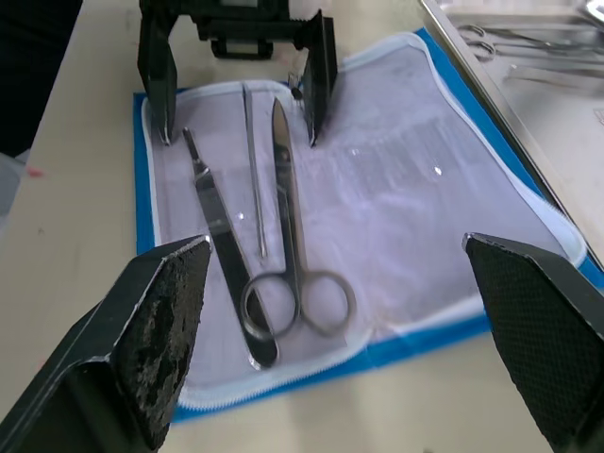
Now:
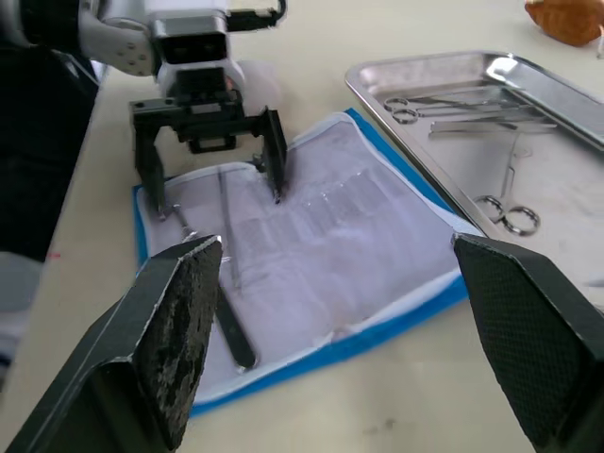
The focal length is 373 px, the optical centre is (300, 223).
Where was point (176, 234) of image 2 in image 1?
[186, 168]
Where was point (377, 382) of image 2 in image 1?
[417, 402]
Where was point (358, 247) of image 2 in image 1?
[410, 221]
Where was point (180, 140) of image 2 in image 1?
[201, 37]
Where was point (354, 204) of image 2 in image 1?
[411, 162]
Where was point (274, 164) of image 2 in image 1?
[318, 94]
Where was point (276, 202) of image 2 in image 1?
[313, 144]
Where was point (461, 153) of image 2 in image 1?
[543, 112]
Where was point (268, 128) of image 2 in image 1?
[318, 42]
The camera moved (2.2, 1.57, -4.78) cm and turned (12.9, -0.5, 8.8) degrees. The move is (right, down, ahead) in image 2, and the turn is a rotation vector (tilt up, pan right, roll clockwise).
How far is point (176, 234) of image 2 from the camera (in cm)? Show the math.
Match in image 1: (186, 168)
Lens distortion: small
Without the rotation = (186, 168) rotated by (-12.9, 0.5, -8.8) degrees = (189, 270)
Parallax in y = 270 - 234 = 36 px
Pixels from centre = 270 - 223 = 47 px
Depth = (focal length * move down - pixels from centre * move ahead) / parallax = (373 * 1.57 - 47 * (-4.78)) / 36 = (585.61 - (-224.66)) / 36 = 810.27 / 36 = 22.5 cm
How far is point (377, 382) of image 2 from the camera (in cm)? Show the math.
Match in image 1: (417, 402)
Lens distortion: small
Without the rotation = (417, 402) rotated by (-12.9, 0.5, -8.8) degrees = (475, 496)
Parallax in y = 496 - 382 = 114 px
Pixels from centre = 496 - 223 = 273 px
Depth = (focal length * move down - pixels from centre * move ahead) / parallax = (373 * 1.57 - 273 * (-4.78)) / 114 = (585.61 - (-1304.94)) / 114 = 1890.55 / 114 = 16.6 cm
